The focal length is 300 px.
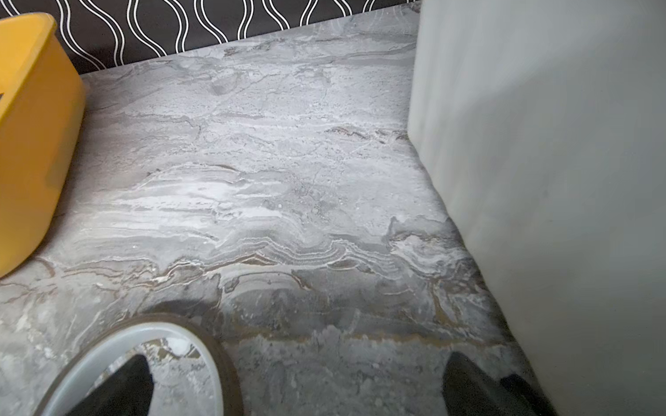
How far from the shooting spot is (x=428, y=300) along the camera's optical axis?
157 millimetres

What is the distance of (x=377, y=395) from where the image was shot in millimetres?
135

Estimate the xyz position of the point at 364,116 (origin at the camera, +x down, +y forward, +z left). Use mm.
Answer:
(-69, 243, -24)

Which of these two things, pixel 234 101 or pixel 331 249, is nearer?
pixel 331 249

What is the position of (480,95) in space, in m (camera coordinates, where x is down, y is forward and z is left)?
(-0.042, 0.125, -0.058)

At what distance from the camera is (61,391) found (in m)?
0.125

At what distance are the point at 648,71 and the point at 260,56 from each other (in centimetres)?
31.0

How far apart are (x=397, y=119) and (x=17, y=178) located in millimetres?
258

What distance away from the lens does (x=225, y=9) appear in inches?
13.22

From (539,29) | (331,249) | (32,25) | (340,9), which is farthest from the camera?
(340,9)

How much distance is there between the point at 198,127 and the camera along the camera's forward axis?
24.8 cm

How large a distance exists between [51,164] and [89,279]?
9.2cm

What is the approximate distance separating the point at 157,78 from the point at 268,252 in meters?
0.250

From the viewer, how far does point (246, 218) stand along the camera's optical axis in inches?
7.51

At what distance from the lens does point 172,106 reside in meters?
0.269

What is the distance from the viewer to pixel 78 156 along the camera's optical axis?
0.771 feet

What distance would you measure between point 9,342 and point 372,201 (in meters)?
0.225

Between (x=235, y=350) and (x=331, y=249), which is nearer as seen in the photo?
(x=235, y=350)

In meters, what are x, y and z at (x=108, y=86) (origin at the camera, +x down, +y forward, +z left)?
(-0.124, 0.299, 0.248)

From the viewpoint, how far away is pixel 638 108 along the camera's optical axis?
2.89 inches

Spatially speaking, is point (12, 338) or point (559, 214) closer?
point (559, 214)

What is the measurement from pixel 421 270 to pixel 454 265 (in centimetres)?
1.8

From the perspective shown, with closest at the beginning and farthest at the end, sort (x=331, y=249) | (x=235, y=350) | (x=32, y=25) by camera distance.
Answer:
(x=235, y=350), (x=331, y=249), (x=32, y=25)
